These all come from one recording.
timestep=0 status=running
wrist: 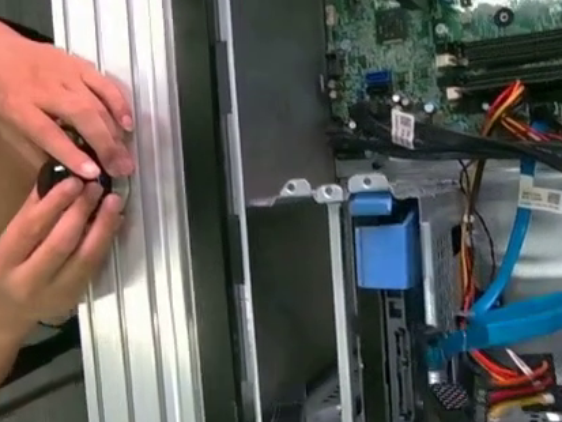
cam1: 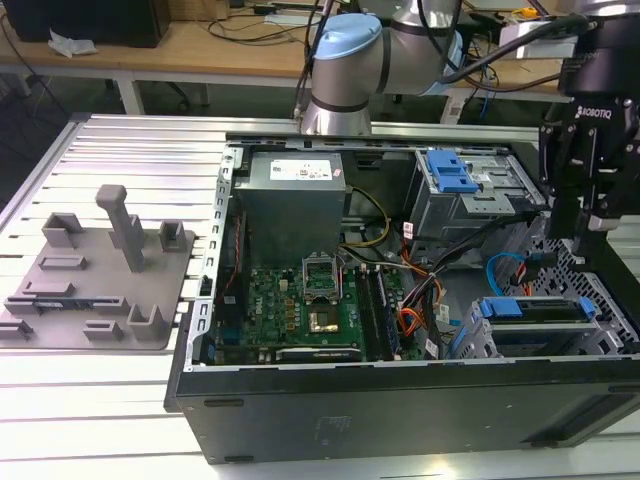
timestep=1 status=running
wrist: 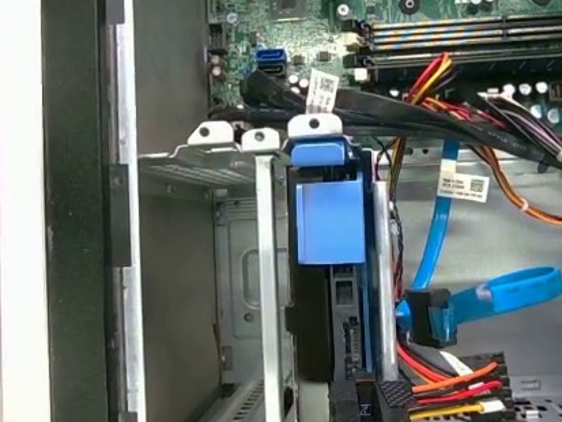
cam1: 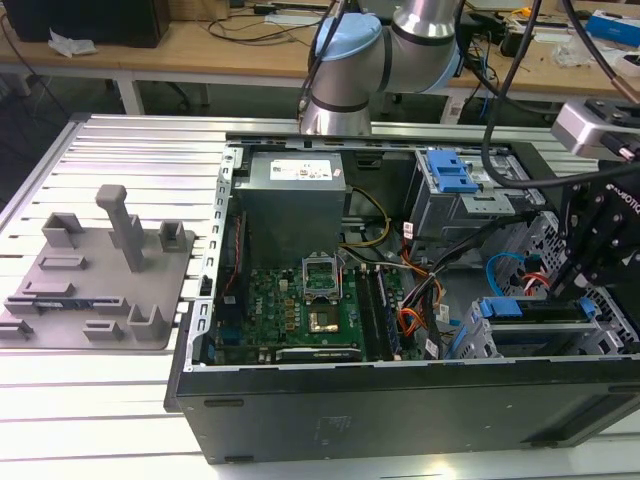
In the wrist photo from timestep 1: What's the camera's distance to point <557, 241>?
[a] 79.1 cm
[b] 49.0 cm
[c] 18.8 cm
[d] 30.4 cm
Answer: d
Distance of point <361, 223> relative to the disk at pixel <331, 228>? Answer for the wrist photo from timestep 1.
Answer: 1.0 cm
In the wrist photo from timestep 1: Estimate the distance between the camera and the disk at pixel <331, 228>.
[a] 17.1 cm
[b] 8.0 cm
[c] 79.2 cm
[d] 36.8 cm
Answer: a
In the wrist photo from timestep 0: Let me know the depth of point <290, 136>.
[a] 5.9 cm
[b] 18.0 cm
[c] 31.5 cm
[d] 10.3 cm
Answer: c
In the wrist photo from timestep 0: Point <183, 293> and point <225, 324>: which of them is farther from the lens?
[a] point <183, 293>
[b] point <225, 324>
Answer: a
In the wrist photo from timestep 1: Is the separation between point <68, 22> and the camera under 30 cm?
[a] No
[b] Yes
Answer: b
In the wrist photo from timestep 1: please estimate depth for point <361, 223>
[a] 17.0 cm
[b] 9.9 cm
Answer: a
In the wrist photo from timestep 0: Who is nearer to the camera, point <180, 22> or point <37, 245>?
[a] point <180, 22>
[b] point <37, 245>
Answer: a
